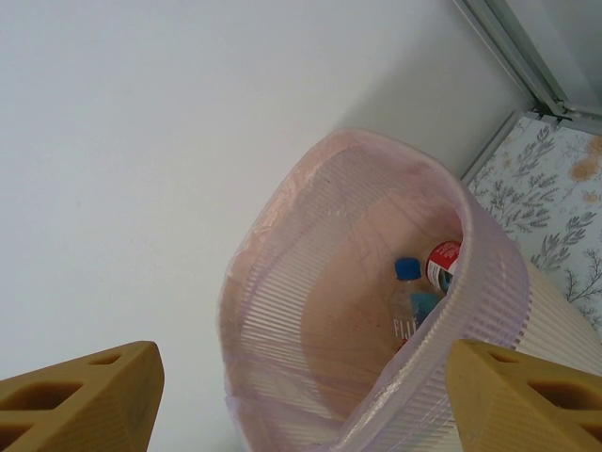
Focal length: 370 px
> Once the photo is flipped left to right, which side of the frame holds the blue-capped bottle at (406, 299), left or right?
left
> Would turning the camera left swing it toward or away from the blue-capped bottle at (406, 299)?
away from
